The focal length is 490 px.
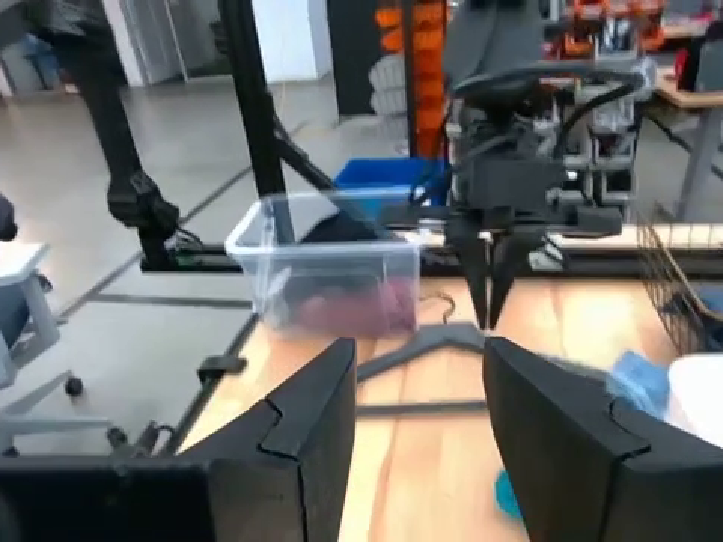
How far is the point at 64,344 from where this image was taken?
2.554 metres

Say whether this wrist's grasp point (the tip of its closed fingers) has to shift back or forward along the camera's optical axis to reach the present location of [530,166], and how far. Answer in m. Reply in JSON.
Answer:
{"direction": "forward", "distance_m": 0.206}

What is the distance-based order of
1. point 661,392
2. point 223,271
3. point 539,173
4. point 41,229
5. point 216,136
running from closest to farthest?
point 539,173 → point 661,392 → point 223,271 → point 41,229 → point 216,136

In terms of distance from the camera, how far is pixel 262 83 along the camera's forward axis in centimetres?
70.9

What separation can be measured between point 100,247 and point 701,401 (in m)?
3.863

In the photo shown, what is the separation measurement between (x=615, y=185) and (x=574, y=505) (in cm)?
289.8

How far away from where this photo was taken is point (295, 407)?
0.072 meters

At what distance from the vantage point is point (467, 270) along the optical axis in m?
0.381

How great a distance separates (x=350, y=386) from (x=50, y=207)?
503.2cm

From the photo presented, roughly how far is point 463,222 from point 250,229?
1.310 ft

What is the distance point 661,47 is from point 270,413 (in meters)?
2.770

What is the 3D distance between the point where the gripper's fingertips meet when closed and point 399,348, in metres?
0.536

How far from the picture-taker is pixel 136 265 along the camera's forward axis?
332.6cm

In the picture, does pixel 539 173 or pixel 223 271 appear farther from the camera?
pixel 223 271

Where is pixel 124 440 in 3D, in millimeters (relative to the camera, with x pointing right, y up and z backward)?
(-916, -657, -1875)

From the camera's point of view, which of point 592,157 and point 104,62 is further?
point 592,157

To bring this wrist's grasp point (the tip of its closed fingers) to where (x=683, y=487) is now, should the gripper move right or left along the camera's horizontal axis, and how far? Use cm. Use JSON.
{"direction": "right", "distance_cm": 1.8}

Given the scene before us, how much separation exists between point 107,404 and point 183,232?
150.4cm

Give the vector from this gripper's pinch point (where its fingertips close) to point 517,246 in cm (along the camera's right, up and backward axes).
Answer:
(10.6, 3.8, -25.7)

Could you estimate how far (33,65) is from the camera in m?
6.017

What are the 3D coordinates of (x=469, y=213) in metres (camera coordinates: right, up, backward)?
(0.083, 0.044, -0.369)

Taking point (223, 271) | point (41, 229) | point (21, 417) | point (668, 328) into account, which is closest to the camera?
point (668, 328)

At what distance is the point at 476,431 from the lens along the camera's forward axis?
0.513m

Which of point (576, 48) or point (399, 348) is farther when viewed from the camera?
point (576, 48)

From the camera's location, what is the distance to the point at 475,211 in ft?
1.209

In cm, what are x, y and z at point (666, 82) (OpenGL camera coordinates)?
(143.1, 88.5, -222.7)

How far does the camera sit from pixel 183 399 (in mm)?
2053
